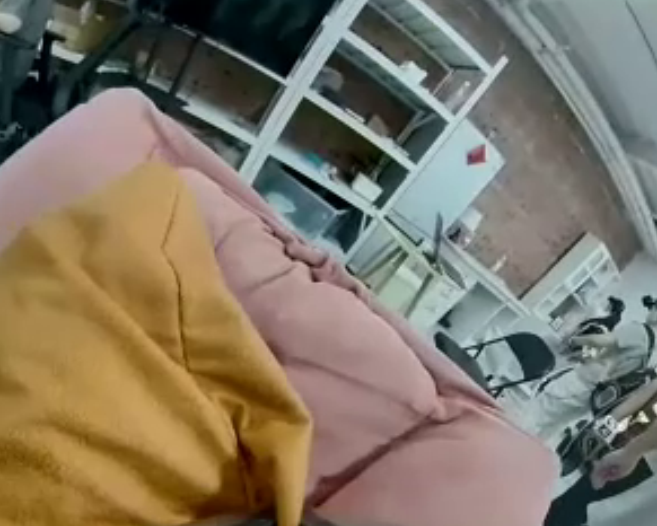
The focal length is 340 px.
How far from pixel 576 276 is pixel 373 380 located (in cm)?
419.7

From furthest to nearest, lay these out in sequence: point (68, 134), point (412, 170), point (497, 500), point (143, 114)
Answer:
point (412, 170) → point (143, 114) → point (68, 134) → point (497, 500)

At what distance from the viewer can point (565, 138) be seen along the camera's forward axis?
2996 millimetres

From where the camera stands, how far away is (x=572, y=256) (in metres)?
3.51

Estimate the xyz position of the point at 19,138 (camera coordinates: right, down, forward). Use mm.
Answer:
(-1482, -704, 1310)

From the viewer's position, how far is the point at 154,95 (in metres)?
1.72

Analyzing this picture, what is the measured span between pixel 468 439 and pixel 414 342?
98 mm

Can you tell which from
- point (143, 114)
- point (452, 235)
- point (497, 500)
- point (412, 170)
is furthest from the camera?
point (452, 235)

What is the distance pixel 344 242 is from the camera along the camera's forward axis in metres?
2.70

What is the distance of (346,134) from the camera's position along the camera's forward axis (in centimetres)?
269.4

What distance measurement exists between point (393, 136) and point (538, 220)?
180.4 cm

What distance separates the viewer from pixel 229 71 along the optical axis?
7.786 ft

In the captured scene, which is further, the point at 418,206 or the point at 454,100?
the point at 418,206

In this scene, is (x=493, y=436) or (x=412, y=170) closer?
(x=493, y=436)

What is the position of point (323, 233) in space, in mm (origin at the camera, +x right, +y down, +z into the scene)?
(-33, -225, 2627)

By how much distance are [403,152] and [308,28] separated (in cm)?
100.6

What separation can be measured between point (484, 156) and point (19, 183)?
264.3 cm

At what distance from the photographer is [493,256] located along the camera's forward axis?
346.1 cm

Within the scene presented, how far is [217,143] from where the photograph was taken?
2.54m

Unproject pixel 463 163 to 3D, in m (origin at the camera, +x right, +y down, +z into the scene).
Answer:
(0.954, -0.721, 2.408)

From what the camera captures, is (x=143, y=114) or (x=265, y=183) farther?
(x=265, y=183)

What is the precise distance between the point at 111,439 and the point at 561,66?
3.40m

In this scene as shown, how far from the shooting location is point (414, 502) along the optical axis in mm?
216
